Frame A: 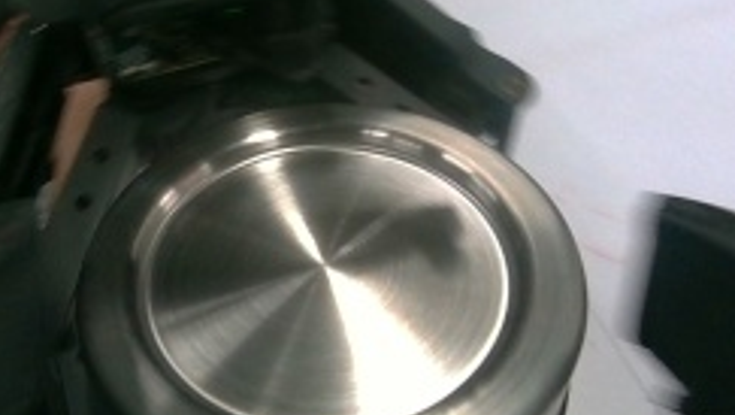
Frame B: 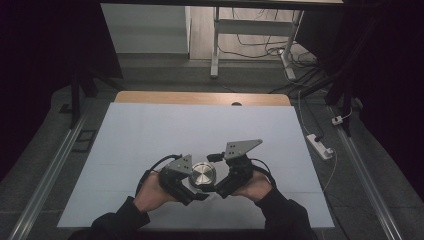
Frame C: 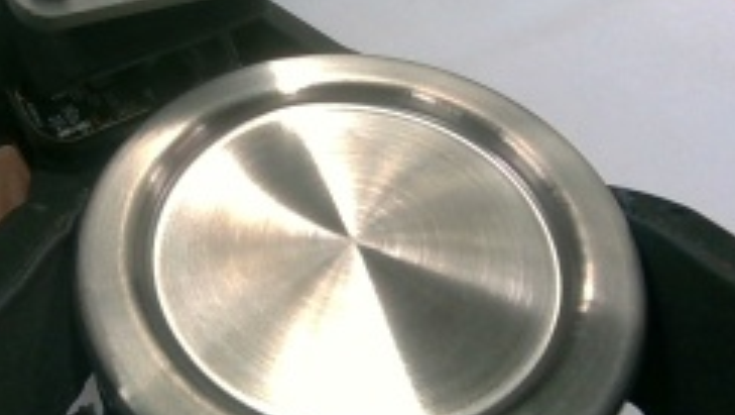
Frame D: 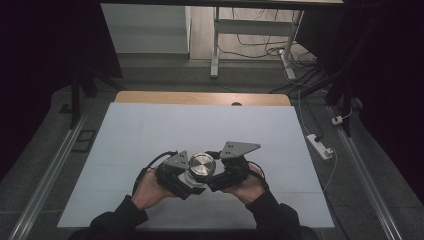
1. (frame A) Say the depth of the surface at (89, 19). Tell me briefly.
Approximately 12.7 centimeters.
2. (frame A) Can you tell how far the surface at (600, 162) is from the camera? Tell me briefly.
Approximately 33.5 centimeters.
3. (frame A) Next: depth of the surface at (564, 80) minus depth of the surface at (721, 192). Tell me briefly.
It's 6.7 centimeters deeper.
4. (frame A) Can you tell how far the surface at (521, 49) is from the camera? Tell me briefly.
I'd say 40.5 centimeters.
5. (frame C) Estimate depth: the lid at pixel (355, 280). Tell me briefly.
I'd say 7.7 centimeters.
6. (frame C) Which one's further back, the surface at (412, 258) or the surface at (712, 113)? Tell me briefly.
The farther one is the surface at (712, 113).
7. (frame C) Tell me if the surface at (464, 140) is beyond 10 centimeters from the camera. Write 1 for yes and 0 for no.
0
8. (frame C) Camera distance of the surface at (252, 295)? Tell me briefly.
Its depth is about 7.5 centimeters.
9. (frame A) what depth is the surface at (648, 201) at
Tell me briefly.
Somewhere near 31.5 centimeters.
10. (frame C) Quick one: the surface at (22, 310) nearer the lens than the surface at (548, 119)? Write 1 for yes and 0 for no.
1
